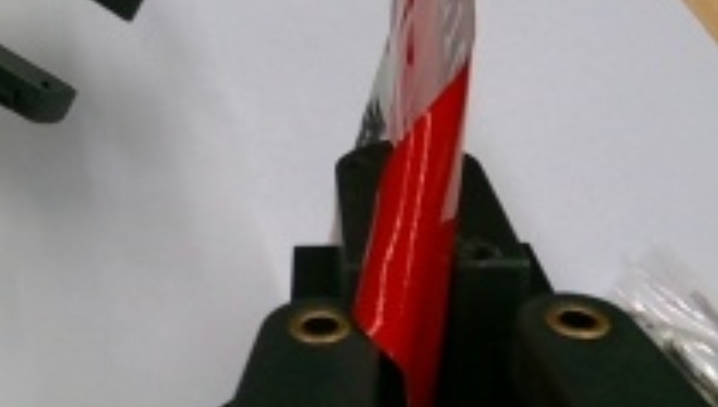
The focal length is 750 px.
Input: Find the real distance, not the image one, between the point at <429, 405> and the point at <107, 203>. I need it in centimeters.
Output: 32.0 cm
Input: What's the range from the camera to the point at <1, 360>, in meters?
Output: 0.324 m
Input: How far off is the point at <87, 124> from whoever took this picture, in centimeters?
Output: 39.1 cm
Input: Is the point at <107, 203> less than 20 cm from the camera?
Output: Nope
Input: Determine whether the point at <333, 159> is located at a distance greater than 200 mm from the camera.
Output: Yep
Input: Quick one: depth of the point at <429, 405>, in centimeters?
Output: 7.8 cm
